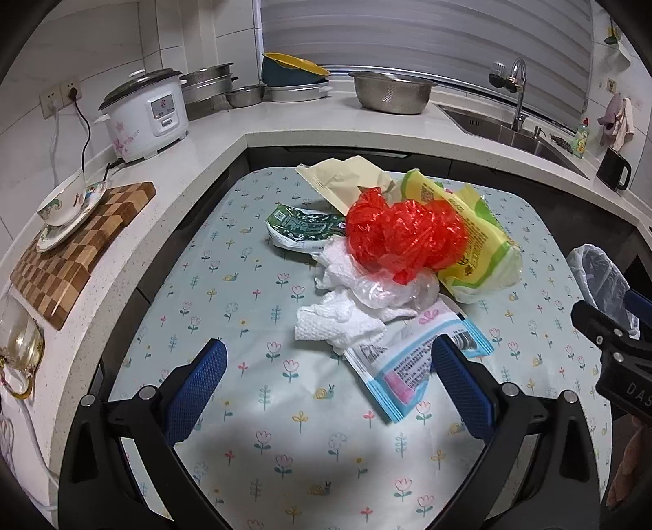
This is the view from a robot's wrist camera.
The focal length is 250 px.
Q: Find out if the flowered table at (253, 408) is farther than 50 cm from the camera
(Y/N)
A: N
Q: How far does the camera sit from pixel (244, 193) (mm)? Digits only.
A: 473
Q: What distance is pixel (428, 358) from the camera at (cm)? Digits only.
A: 17.9
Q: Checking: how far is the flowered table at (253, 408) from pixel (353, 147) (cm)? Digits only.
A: 53.1
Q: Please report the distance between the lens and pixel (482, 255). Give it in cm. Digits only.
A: 18.8
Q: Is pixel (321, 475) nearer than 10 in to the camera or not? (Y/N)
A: Y
